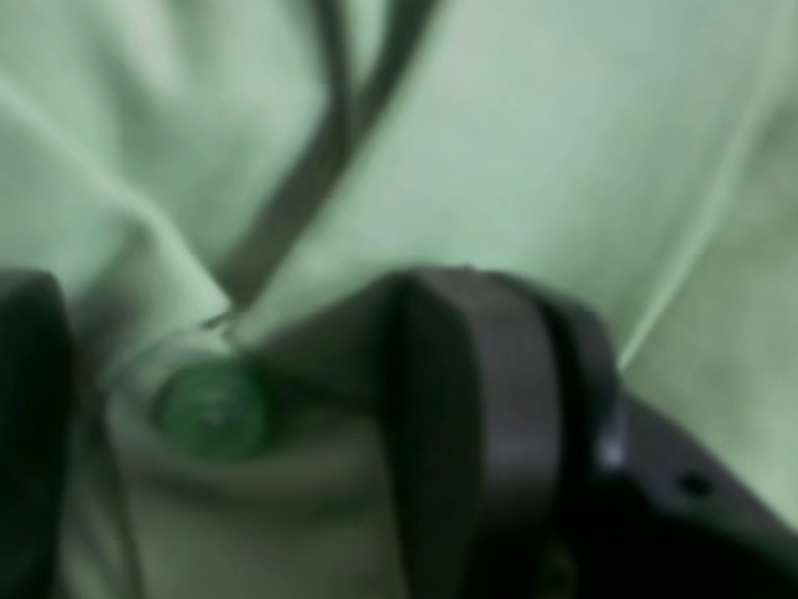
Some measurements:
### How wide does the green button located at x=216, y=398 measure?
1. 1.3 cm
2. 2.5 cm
1.

